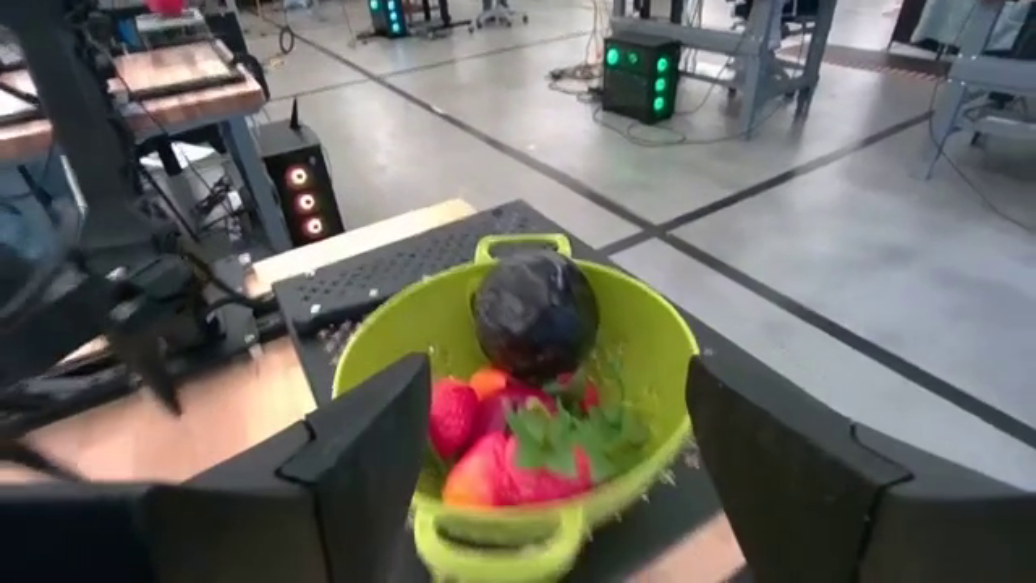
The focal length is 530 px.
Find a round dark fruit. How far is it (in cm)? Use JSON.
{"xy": [534, 316], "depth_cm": 23.2}
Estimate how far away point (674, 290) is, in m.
1.982
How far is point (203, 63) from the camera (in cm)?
183.4
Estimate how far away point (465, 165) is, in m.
3.086
